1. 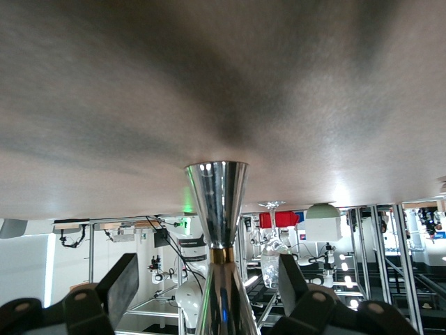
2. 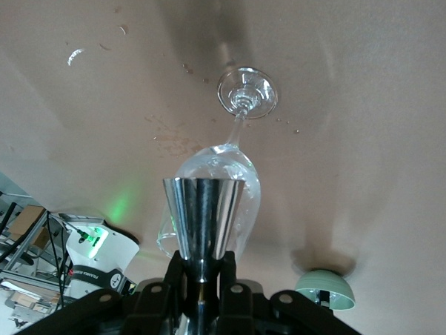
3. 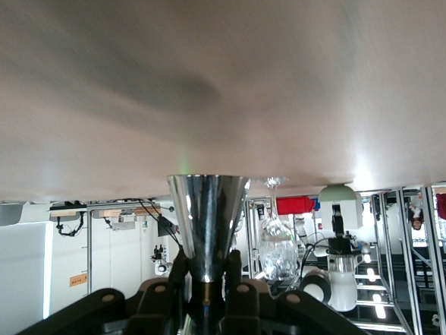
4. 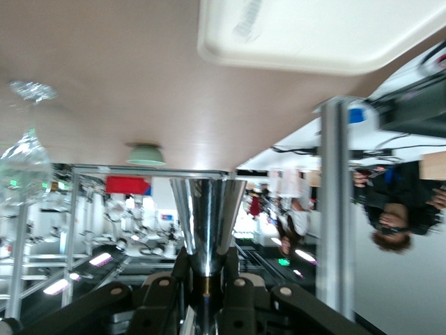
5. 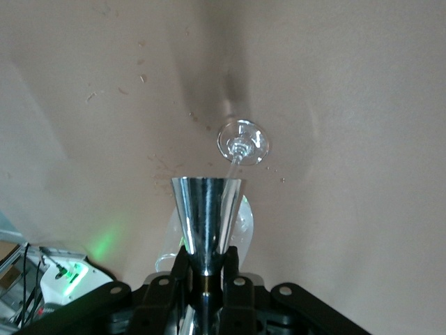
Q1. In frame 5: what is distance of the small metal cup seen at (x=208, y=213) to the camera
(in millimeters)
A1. 127mm.

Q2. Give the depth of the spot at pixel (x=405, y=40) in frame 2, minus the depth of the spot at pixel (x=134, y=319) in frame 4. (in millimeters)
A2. 157mm.

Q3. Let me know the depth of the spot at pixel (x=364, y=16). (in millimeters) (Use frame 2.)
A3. 238mm.

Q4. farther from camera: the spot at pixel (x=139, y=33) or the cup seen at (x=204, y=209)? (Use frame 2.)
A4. The spot at pixel (x=139, y=33).

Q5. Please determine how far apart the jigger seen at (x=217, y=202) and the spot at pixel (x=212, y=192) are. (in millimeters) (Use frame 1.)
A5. 7mm.

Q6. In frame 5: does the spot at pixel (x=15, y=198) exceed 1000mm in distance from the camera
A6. No.

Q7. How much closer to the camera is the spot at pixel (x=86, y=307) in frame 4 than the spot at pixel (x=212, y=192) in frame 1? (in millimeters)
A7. 59mm.

